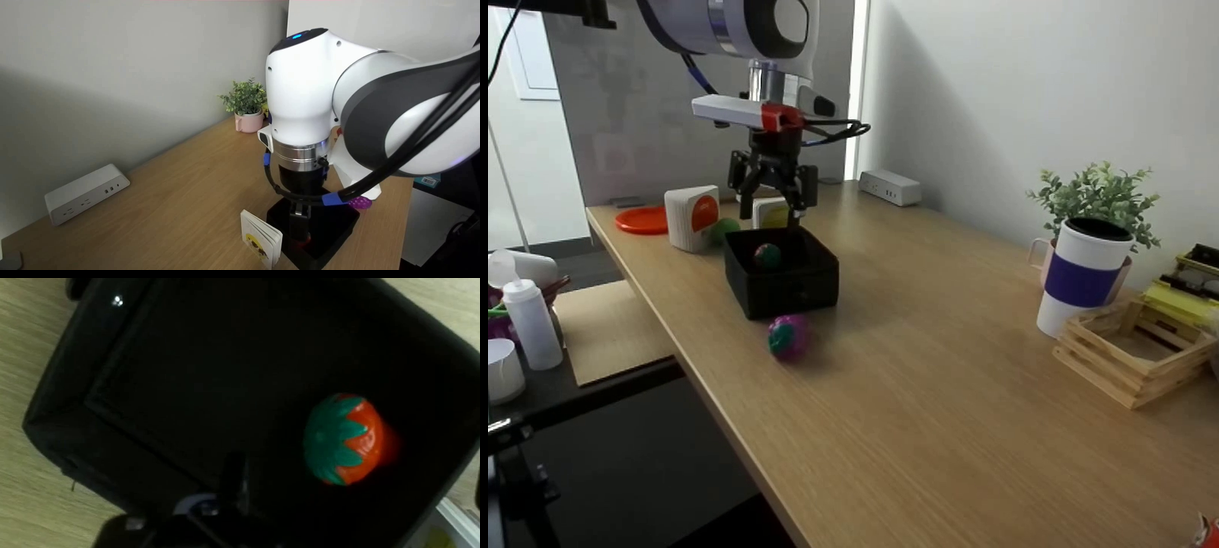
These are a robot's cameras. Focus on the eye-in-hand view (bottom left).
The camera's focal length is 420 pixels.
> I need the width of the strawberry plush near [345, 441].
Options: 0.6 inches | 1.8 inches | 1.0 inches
1.8 inches
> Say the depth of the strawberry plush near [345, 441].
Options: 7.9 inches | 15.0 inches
7.9 inches
